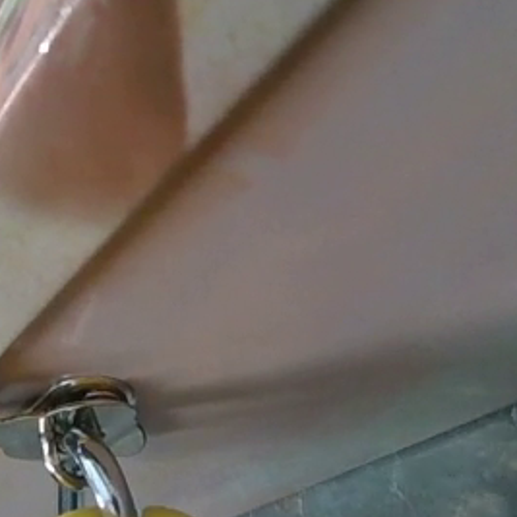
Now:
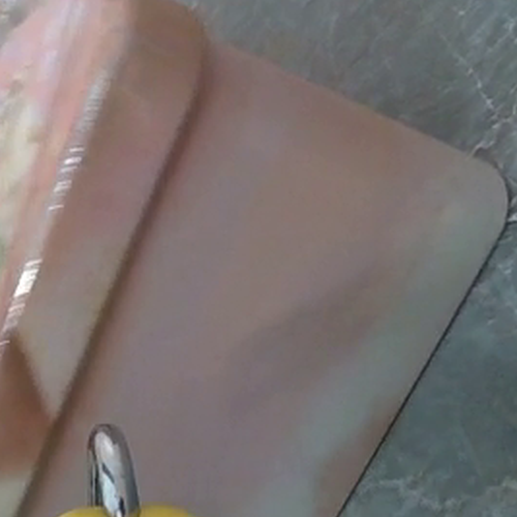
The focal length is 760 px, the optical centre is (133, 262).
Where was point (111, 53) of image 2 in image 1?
out of view
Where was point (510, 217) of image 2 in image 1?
out of view
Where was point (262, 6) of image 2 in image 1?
out of view
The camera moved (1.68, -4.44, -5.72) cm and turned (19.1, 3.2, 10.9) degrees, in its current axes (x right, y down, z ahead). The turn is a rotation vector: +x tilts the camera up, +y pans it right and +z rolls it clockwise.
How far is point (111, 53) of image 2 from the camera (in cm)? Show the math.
Match in image 1: out of view, so can't triangulate
Depth by eye: about 11.0 cm
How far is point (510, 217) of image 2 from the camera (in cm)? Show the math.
Match in image 1: out of view, so can't triangulate
Depth by eye: about 14.4 cm
